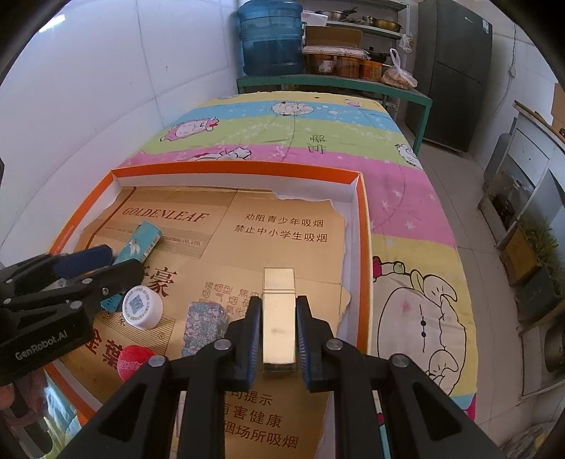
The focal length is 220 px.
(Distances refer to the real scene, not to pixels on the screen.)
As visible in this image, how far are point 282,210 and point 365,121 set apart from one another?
298mm

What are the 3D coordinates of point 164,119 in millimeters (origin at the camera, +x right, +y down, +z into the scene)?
(-277, -305, 395)

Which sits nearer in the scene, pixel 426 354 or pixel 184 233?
pixel 426 354

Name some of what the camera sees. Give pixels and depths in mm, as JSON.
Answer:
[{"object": "gold rectangular lighter", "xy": [279, 318], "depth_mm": 106}, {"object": "red cap", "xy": [132, 357], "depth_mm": 98}, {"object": "white cap", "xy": [141, 307], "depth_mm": 118}, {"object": "floral-patterned lighter", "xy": [205, 325], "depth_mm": 105}, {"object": "striped cartoon blanket", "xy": [318, 141], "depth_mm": 270}]

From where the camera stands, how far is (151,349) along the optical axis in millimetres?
114

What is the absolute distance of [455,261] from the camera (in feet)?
0.48

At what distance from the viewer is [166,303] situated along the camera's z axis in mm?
132

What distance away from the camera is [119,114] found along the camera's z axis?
0.873 feet

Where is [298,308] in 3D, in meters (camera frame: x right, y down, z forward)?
(0.009, 0.031, 0.107)

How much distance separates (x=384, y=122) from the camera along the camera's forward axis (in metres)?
0.33

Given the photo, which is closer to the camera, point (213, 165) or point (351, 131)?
point (213, 165)

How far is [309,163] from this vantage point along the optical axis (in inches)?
9.22

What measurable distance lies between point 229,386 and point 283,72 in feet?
3.17

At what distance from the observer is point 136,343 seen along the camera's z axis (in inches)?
4.55

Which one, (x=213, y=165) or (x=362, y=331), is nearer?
(x=362, y=331)

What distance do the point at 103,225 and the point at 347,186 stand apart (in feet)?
0.85

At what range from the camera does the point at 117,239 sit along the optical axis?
16.9cm

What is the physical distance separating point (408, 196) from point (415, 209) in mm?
20
